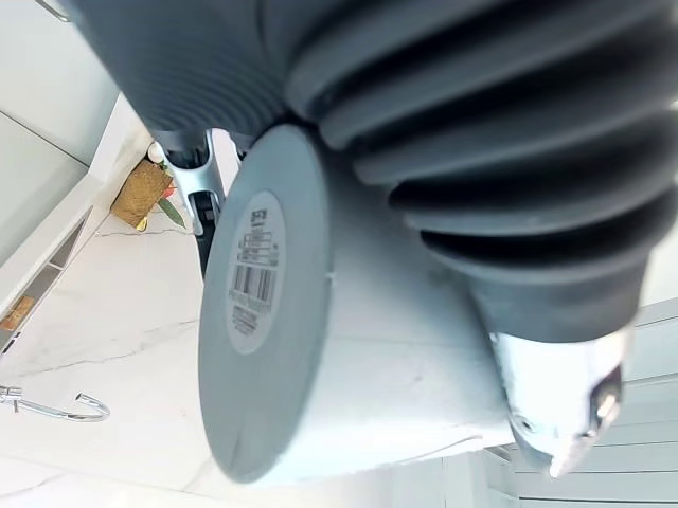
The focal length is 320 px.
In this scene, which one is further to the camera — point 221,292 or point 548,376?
point 221,292

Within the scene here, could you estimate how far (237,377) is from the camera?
89 mm

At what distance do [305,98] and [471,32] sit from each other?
1.23 inches

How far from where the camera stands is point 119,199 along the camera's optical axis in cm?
80.7

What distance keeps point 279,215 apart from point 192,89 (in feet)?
0.115

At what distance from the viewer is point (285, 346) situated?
0.075 metres

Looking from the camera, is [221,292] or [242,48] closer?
[242,48]

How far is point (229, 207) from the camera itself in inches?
4.05

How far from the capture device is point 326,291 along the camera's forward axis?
68mm

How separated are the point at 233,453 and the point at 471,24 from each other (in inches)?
4.09

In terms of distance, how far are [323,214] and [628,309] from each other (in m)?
0.066

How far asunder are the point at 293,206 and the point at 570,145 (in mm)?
55

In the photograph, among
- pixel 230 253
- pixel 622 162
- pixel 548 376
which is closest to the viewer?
pixel 622 162

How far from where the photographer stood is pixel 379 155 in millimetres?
63

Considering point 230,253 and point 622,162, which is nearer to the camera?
point 622,162

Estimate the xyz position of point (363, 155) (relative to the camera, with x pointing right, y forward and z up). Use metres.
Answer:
(0.004, 0.066, 0.022)

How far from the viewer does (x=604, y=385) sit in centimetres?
7.4

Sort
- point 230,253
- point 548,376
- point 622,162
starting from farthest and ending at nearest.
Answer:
point 230,253 → point 548,376 → point 622,162

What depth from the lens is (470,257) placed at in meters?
0.065

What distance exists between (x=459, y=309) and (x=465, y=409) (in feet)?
0.086

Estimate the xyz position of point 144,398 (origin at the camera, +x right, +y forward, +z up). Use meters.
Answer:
(-0.492, 0.783, -0.336)

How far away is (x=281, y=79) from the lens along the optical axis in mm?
69

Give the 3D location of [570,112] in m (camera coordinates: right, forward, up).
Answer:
(0.034, 0.048, 0.022)
